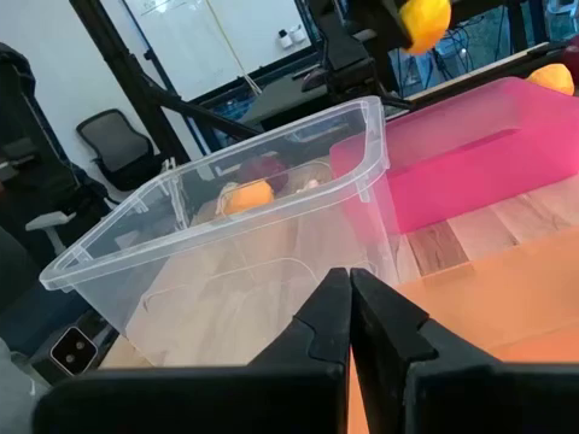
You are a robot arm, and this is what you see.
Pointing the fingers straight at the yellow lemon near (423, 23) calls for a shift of 102 mm to the right and 105 mm up.
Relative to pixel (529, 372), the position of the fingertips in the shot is higher.
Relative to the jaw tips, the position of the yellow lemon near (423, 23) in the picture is higher.
